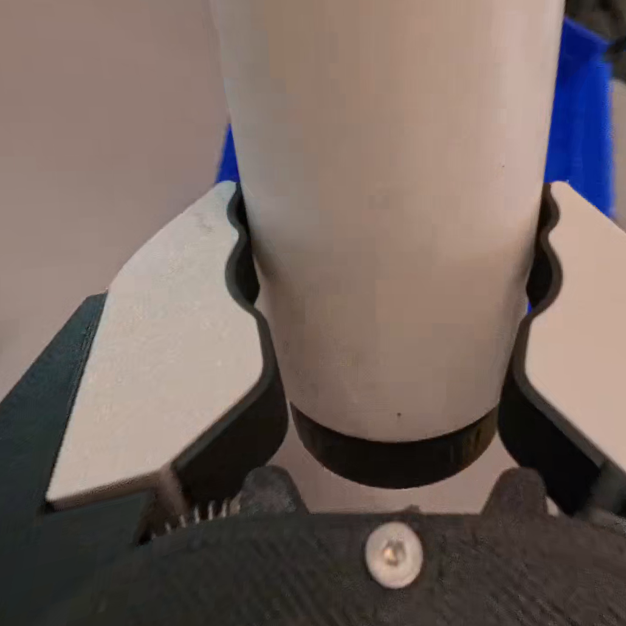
how far away is the long white cylinder near (378, 10) from the camera in this shot
Round it.
Its depth is about 6 cm.

Give the depth of the black cap near (394, 454) relative to the camera. Round it.
Maybe 12 cm.

What's the distance from my viewpoint to pixel (120, 47)? Round it.
34 cm or so.

Let me check the distance from the black cap near (394, 454) to the long white cylinder near (378, 10). Round it.
Approximately 10 cm.

